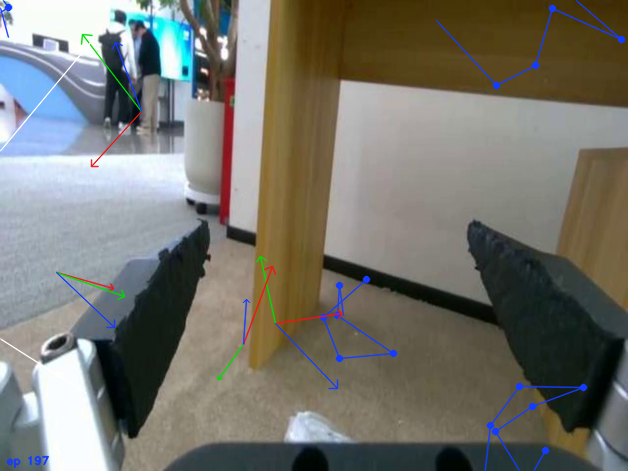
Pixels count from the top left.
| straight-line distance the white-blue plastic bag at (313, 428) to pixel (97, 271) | 877 mm. |
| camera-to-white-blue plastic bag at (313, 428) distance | 518 mm. |
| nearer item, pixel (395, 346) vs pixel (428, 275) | Pixel (395, 346). |
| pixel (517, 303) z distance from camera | 96 mm. |
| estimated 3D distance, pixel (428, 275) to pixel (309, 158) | 588 mm. |
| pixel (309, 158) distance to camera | 796 mm. |
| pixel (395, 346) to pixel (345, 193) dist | 499 mm. |
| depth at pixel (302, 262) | 860 mm. |
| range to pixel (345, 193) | 1216 mm. |
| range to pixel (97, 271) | 1022 mm. |
